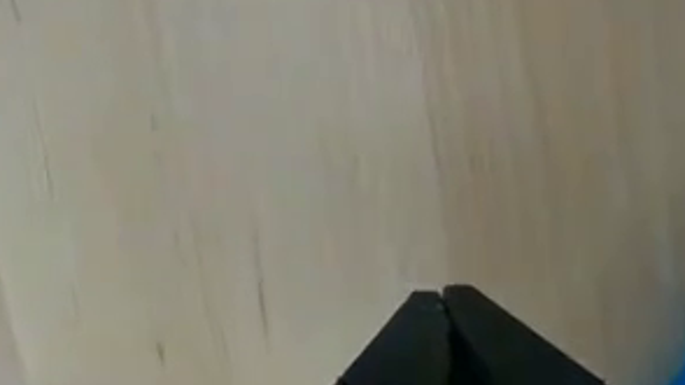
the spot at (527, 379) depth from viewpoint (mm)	75
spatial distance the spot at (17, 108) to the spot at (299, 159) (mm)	58
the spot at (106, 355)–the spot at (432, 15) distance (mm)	92
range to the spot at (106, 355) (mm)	152
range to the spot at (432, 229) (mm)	131
